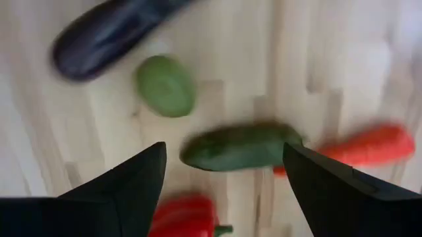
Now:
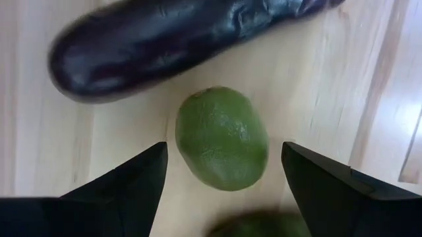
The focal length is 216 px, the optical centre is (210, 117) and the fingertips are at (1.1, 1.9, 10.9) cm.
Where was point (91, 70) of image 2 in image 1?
[79, 62]
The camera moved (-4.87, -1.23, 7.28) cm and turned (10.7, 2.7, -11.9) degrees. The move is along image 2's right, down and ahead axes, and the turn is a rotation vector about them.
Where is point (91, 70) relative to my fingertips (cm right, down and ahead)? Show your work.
Same point in image 1: (79, 62)
Lens distortion: small, but the shift is too small to rely on once the turn is undone
Depth by eye ~ 9.4 cm
Right of the camera = (x - centre x) * depth / focal length = (91 - 210) * 9.4 / 216 = -5.2 cm
Down from the camera = (y - centre y) * depth / focal length = (70 - 117) * 9.4 / 216 = -2.0 cm
Offset = (right, down, depth) - fingertips = (-5.2, -2.0, 9.4) - (1.1, 1.9, 10.9) = (-6.3, -3.9, -1.5) cm
Between the fingers? no
